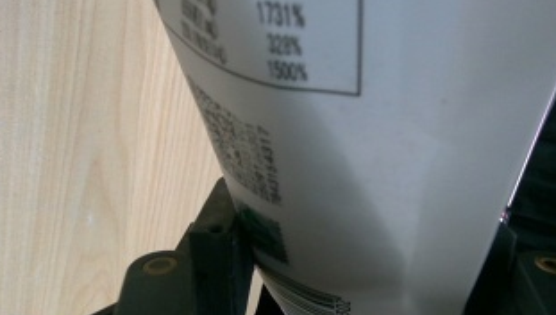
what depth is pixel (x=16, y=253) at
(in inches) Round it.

7

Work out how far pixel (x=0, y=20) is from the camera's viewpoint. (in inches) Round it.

6

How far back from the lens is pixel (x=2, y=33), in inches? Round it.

6

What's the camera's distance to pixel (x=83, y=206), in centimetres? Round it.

22

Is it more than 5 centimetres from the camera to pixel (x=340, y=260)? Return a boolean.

True

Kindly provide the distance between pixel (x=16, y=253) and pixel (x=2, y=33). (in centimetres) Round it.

10

